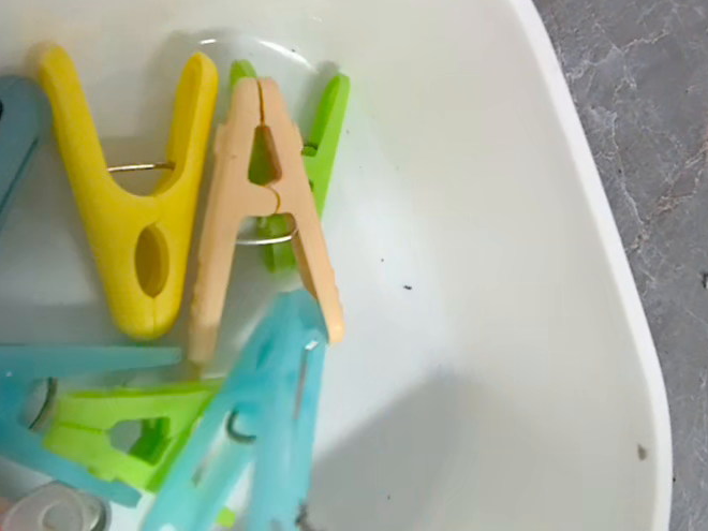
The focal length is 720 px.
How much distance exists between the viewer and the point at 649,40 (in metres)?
0.259

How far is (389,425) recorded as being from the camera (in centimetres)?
19.7

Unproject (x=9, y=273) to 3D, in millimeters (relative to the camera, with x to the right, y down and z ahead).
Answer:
(-68, 0, 154)

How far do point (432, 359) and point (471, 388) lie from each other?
0.042 feet

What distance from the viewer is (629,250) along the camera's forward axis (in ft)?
0.817

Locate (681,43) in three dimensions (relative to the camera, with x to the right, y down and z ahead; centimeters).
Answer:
(13.2, -8.3, 26.9)

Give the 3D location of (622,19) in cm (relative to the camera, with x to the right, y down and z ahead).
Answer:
(10.1, -8.6, 25.2)

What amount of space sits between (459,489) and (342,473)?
30 mm

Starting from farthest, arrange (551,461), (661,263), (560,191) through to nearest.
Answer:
(661,263)
(551,461)
(560,191)

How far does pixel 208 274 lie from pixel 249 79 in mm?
41

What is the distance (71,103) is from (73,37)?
0.013 m

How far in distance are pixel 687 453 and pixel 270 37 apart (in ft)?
0.665

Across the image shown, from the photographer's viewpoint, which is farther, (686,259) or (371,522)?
(686,259)

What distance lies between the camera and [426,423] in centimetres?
20.0

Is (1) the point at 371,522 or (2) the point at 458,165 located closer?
(2) the point at 458,165

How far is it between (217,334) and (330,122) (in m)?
0.055

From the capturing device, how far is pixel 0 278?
15.4 centimetres

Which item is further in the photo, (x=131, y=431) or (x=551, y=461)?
(x=551, y=461)

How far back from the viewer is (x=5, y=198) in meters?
0.140

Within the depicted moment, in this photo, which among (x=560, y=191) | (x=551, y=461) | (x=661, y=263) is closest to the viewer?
(x=560, y=191)

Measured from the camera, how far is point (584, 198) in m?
0.148

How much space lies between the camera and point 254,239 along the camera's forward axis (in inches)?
6.72

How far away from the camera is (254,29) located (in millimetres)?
170
